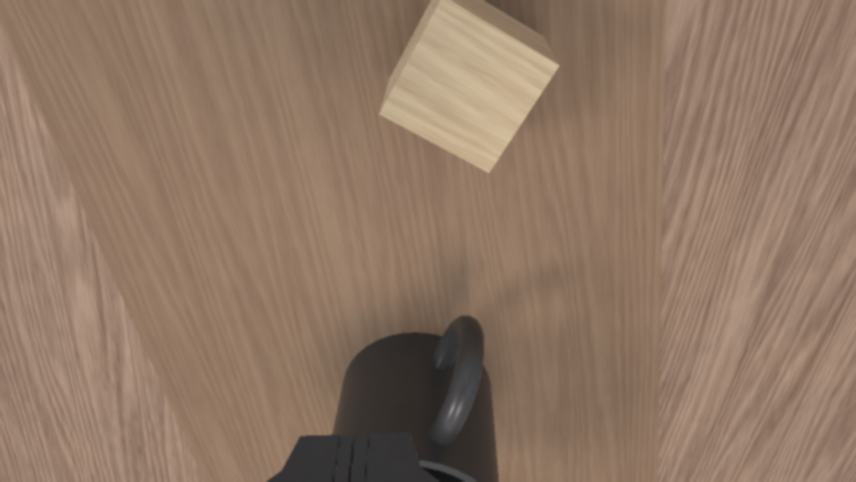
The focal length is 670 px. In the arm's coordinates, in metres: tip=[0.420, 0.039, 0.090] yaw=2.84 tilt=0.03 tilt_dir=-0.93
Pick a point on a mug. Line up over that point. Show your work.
Mug: pixel (415, 394)
Where the gripper would land: (404, 160)
Error right in the image ≈ 0.002 m
Error up in the image ≈ -0.084 m
Image right, in the arm's axes = (cos(yaw), sin(yaw)) = (cos(2.84), sin(2.84)) = (-0.955, 0.297)
Image up, in the arm's axes = (-sin(yaw), cos(yaw)) = (-0.297, -0.955)
Move = error right × image right + error up × image up = 0.002 × (-0.955, 0.297) + (-0.084) × (-0.297, -0.955) = (0.023, 0.081) m
Goal = tip + move = (0.420, 0.039) + (0.023, 0.081) = (0.443, 0.120) m
Distance to move = √(0.023² + 0.081²) = 0.084 m
Already lined up (within 0.02 m)? 0.084 ≥ 0.02, so no
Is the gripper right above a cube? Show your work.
Cube: pixel (468, 79)
Where the gripper would land: (404, 160)
Error right in the image ≈ 0.025 m
Error up in the image ≈ 0.042 m
Image right, in the arm's axes = (cos(yaw), sin(yaw)) = (cos(2.84), sin(2.84)) = (-0.955, 0.297)
Image up, in the arm's axes = (-sin(yaw), cos(yaw)) = (-0.297, -0.955)
Move = error right × image right + error up × image up = 0.025 × (-0.955, 0.297) + 0.042 × (-0.297, -0.955) = (-0.036, -0.033) m
Goal = tip + move = (0.420, 0.039) + (-0.036, -0.033) = (0.384, 0.006) m
Distance to move = √((-0.036)² + (-0.033)²) = 0.049 m
Lined up (within 0.02 m)? 0.049 ≥ 0.02, so no
